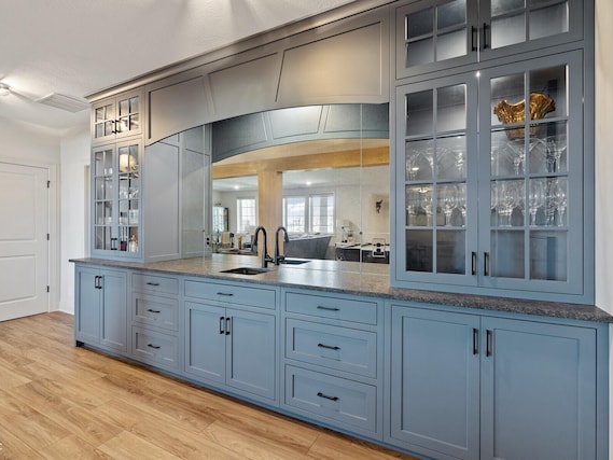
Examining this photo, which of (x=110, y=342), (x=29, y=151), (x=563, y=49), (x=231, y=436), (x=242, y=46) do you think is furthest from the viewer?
(x=29, y=151)

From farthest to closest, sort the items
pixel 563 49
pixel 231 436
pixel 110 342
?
pixel 110 342
pixel 231 436
pixel 563 49

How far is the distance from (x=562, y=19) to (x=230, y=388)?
9.63ft

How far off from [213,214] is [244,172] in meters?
0.59

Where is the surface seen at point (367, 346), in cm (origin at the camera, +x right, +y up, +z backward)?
(35, -67, -199)

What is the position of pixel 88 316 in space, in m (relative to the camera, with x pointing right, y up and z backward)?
(-2.22, -0.88, -3.37)

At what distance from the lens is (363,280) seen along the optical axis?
2298 mm

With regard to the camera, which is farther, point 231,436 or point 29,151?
point 29,151

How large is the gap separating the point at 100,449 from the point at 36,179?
4.28 m

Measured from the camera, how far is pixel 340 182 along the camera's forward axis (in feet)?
9.38

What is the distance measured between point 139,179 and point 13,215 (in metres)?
2.62

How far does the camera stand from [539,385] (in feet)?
5.38

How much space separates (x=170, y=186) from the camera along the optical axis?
349 centimetres

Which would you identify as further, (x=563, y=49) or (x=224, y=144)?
(x=224, y=144)

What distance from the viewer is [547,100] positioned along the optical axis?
1806 millimetres

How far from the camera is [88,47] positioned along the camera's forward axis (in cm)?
260

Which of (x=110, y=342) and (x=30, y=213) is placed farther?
(x=30, y=213)

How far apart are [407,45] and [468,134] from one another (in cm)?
66

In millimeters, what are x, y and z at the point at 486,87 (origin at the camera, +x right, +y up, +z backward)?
(965, 766, -1884)

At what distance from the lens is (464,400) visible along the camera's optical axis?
178 cm

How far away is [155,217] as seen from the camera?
10.9ft

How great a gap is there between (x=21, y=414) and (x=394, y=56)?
3.37 meters

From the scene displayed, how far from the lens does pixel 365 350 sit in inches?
78.5
